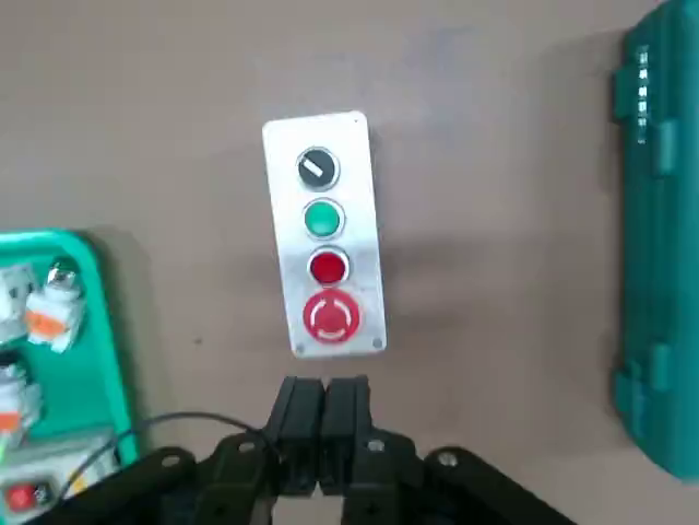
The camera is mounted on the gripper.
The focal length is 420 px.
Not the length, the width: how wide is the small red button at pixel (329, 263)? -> Close to 2.5 cm.
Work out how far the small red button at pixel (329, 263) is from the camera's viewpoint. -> Roughly 28.7 cm.
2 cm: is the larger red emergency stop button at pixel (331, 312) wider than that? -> yes
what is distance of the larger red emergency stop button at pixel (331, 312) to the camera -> The camera is 28.9 cm from the larger red emergency stop button at pixel (331, 312).
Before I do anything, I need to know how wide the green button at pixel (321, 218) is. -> I'd put it at 2.3 cm.
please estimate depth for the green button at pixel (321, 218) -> 28.1 cm.
